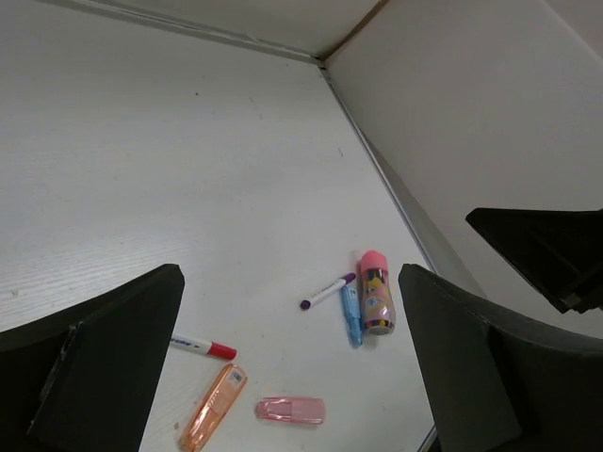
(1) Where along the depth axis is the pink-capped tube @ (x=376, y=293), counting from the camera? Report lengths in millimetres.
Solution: The pink-capped tube @ (x=376, y=293) lies at roughly 537mm from the camera.
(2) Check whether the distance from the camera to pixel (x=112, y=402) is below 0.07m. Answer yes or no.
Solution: No.
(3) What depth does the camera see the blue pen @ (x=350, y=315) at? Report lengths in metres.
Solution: The distance from the camera to the blue pen @ (x=350, y=315) is 0.520m.
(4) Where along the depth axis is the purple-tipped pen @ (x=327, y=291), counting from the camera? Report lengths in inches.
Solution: The purple-tipped pen @ (x=327, y=291) sits 20.2in from the camera.
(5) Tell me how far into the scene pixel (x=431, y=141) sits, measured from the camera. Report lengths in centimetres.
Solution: The camera sees pixel (x=431, y=141) at a depth of 77.7cm.
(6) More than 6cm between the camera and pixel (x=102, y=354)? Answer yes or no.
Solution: Yes.
